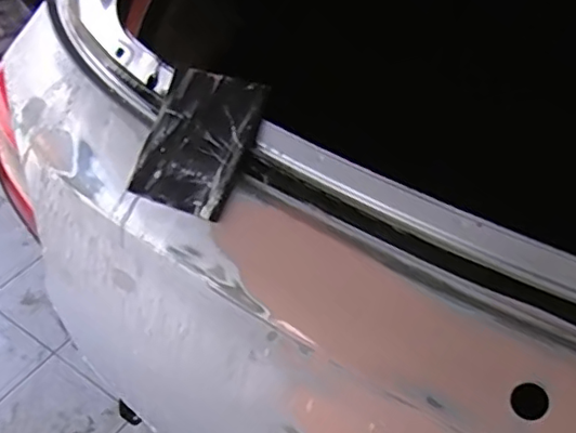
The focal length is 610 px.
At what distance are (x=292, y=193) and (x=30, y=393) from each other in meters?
1.279

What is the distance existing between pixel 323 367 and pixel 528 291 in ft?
0.588

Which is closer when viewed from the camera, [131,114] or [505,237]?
[505,237]

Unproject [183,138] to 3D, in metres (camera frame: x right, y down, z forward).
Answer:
(-0.104, -0.078, 0.610)

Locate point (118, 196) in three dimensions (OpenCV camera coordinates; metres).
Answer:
(-0.173, -0.021, 0.628)

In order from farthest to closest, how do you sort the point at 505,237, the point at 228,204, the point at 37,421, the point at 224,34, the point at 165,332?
the point at 37,421 > the point at 224,34 > the point at 165,332 > the point at 228,204 > the point at 505,237

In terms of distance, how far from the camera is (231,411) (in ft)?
2.053

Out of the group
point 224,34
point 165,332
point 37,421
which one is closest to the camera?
point 165,332

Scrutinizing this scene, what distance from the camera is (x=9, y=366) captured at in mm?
1597

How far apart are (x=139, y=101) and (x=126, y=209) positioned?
0.121 metres

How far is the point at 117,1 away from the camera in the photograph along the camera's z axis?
727 millimetres

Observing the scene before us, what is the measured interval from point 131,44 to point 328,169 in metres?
0.298

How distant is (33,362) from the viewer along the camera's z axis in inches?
63.20

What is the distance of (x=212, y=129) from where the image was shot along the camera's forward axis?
23.60 inches

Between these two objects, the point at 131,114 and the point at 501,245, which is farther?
the point at 131,114

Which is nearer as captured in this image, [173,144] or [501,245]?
[501,245]

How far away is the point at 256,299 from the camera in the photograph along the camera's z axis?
1.787 feet

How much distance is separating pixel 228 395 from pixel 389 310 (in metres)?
0.207

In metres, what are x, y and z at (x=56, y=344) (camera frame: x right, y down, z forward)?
(-0.621, 0.344, 1.648)

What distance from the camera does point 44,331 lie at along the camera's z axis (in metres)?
1.706

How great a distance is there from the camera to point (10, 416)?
1.513m

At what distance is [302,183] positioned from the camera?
21.61 inches

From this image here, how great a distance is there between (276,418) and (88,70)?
0.441 m
